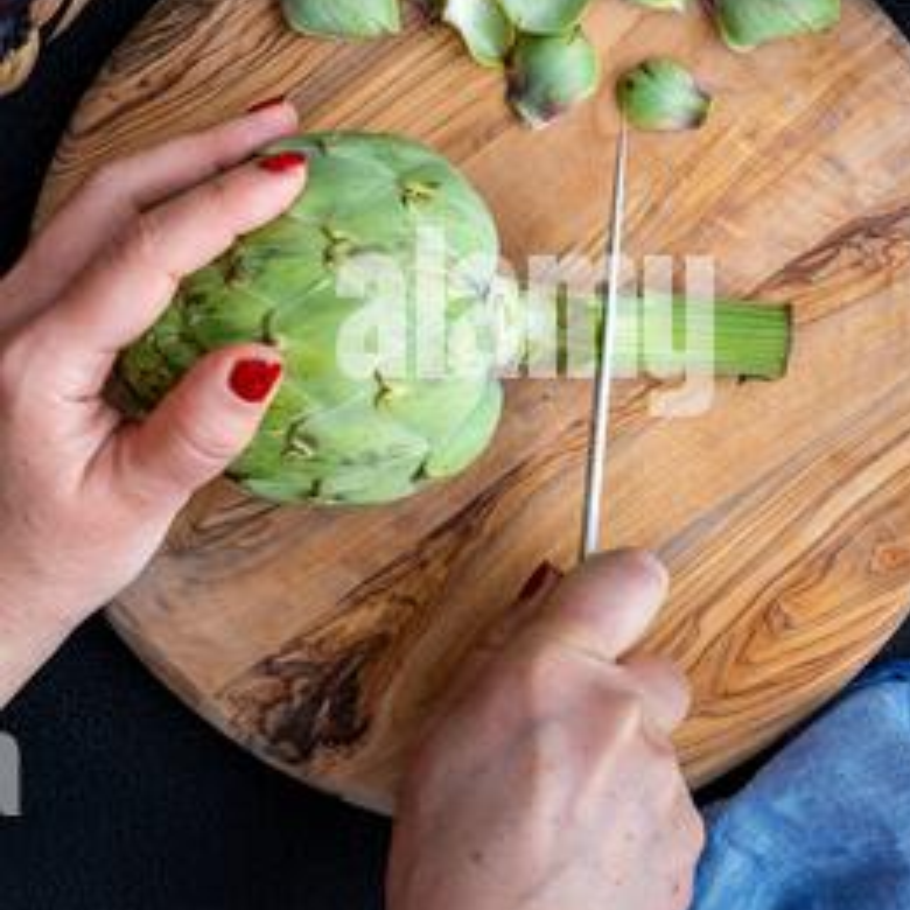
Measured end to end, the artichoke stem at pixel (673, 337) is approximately 0.075 m.
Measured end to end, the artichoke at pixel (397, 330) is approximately 0.174 m.
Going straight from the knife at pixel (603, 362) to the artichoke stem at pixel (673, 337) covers 0.023 m.
